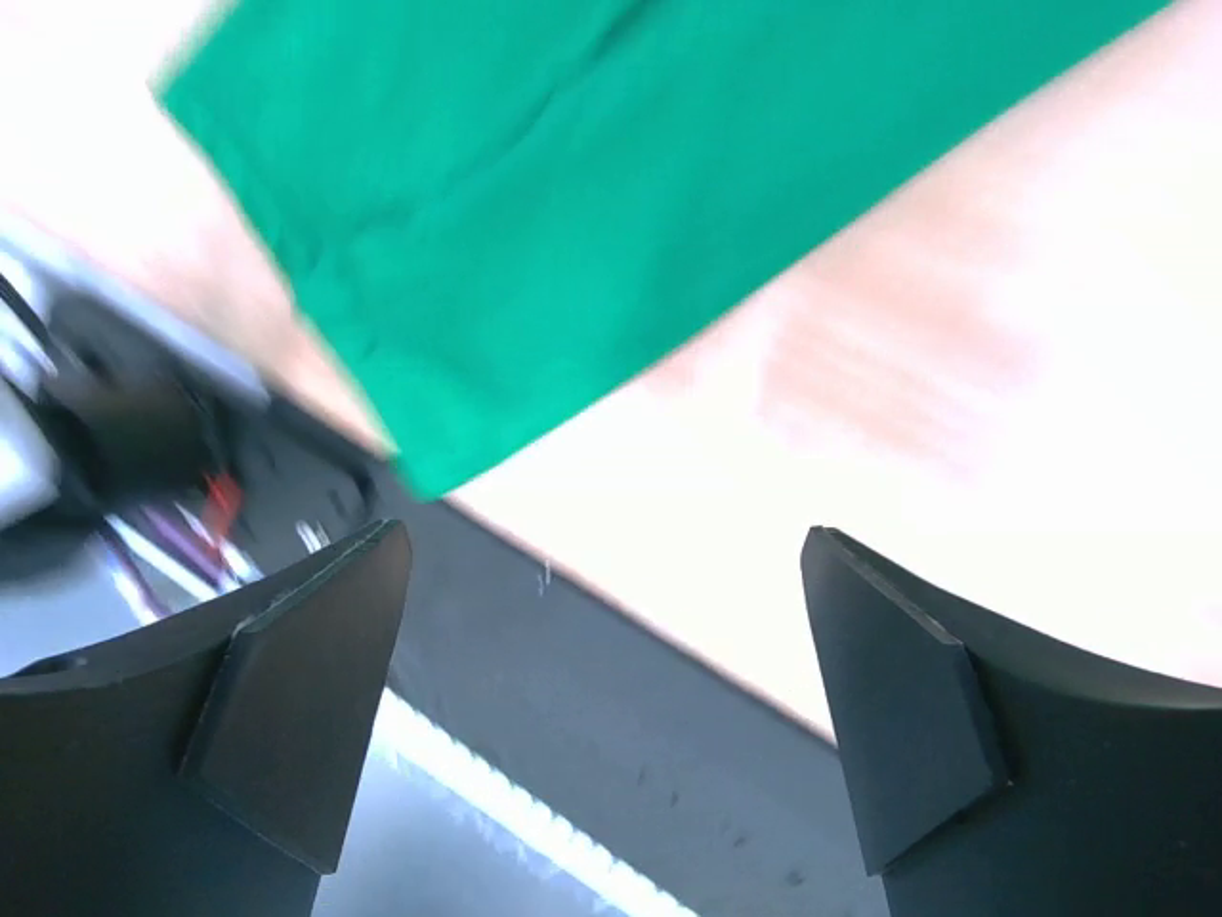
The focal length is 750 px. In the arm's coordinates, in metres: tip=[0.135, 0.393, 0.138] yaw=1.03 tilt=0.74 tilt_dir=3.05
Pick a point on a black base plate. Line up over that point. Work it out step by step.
Black base plate: at (631, 726)
Spot straight below the gripper: (735, 436)
Gap right in the picture ≈ -0.037 m
Gap up in the picture ≈ -0.125 m
Picture right, in the arm's axes = (cos(yaw), sin(yaw)) = (cos(1.03), sin(1.03)) = (0.515, 0.857)
Picture up, in the arm's axes = (-sin(yaw), cos(yaw)) = (-0.857, 0.515)
Move = gap right × picture right + gap up × picture up = -0.037 × (0.515, 0.857) + (-0.125) × (-0.857, 0.515) = (0.088, -0.096) m
Goal = tip + move = (0.135, 0.393) + (0.088, -0.096) = (0.223, 0.297) m
Distance to move = √(0.088² + (-0.096)²) = 0.130 m
Lined up before the move (within 0.02 m)? 0.130 ≥ 0.02, so no
